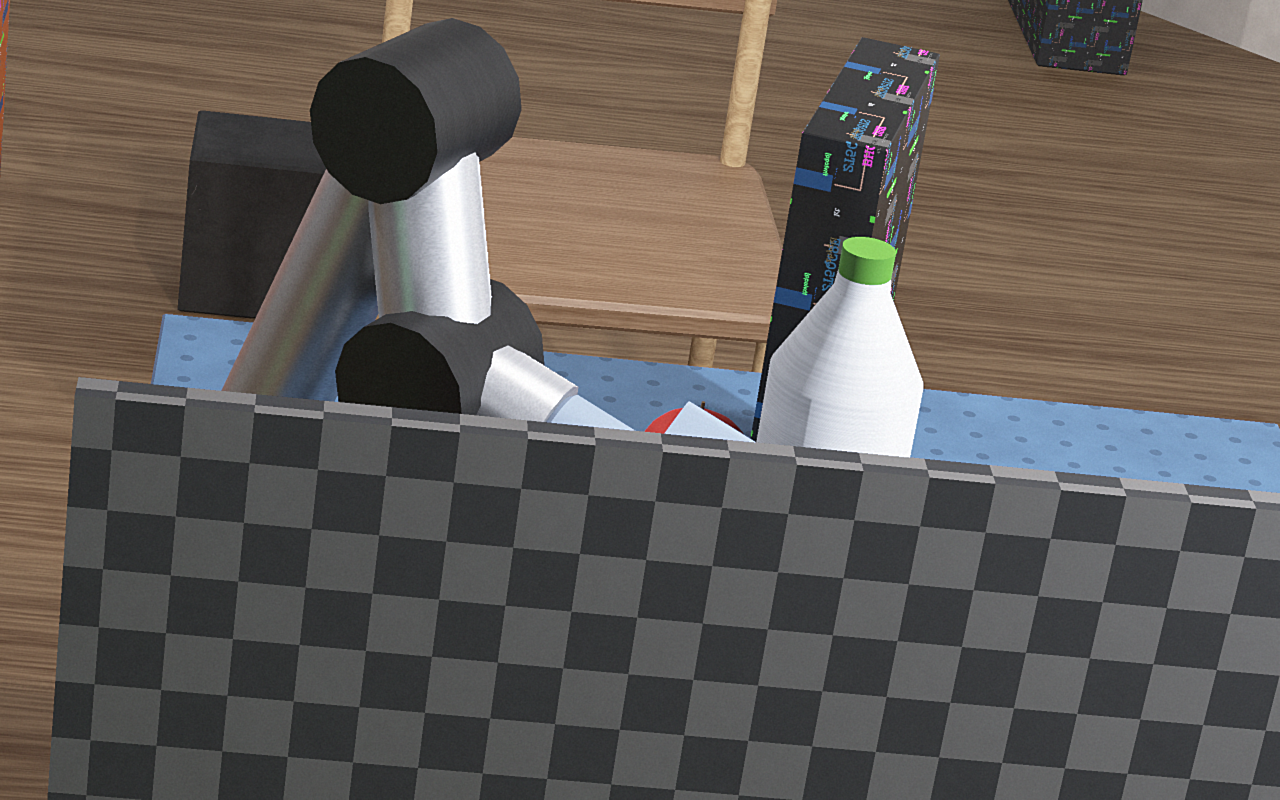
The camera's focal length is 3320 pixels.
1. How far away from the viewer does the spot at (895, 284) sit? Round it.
7 feet
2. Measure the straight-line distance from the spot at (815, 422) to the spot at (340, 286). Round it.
1 foot
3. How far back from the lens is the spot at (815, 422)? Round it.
6 feet
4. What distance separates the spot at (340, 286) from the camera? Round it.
6 feet
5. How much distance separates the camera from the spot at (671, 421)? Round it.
7 feet
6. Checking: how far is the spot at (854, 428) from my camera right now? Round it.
6 feet
